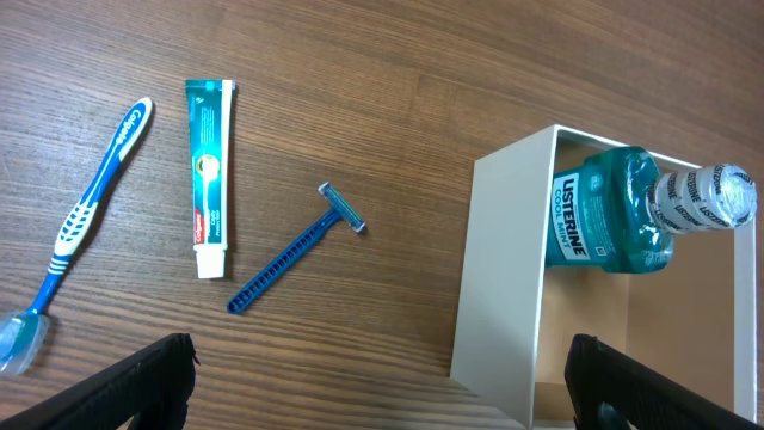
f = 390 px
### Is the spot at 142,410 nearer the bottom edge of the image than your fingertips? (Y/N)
Y.

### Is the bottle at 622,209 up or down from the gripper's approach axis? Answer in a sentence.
For pointing at the bottle at 622,209, the required vertical shift in the tool frame is down.

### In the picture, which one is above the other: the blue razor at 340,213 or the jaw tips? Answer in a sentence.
The blue razor at 340,213 appears above the jaw tips in the picture.

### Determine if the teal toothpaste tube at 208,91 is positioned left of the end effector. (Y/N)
Y

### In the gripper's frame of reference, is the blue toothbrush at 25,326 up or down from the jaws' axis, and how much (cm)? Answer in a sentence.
The TCP, moving up or down in the end effector's frame to center on the blue toothbrush at 25,326, needs to go 8.8 cm down.

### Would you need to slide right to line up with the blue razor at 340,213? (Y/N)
N

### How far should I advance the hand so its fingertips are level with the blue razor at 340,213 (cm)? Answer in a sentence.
Along the tool axis, the blue razor at 340,213 sits beyond the tool tip by 19.1 cm.

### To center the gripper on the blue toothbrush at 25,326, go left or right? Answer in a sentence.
Measured against the claw, the blue toothbrush at 25,326 lies left.

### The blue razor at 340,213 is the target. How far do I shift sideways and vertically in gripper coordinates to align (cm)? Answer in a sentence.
To center the blue razor at 340,213 on the tool axis, the gripper moves 3.1 cm left and 5.4 cm down.

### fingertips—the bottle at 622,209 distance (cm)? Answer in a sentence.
Distance from the claw tips to the bottle at 622,209 is estimated at 18.8 cm.

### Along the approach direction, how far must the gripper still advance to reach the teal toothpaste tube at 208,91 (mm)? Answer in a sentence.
Ignoring sideways offset, the teal toothpaste tube at 208,91 is ahead of the fingertips along the approach axis by 218 mm.

